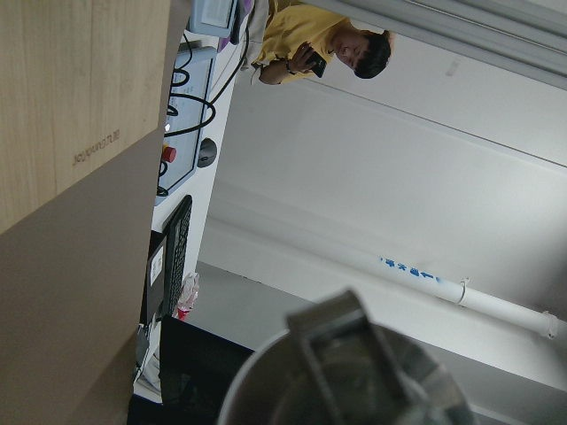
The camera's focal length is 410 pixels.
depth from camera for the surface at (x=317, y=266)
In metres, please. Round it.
It's roughly 2.53 metres from the lens.

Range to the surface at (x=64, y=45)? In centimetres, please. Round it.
28 centimetres or so.

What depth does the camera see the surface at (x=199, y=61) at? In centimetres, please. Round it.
Roughly 79 centimetres.

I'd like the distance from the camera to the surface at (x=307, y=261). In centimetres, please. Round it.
About 254 centimetres from the camera.

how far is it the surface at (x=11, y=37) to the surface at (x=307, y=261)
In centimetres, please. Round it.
approx 236 centimetres

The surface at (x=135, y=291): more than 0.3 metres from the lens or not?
Yep.

